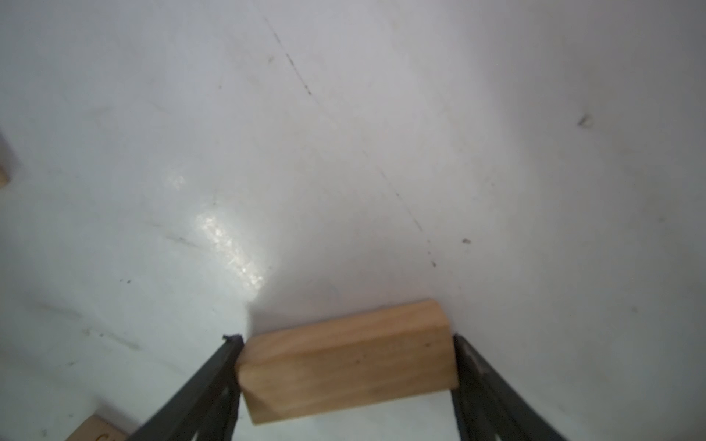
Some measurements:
tool tip to the plain wood block at 378,355 (mm) ... 19
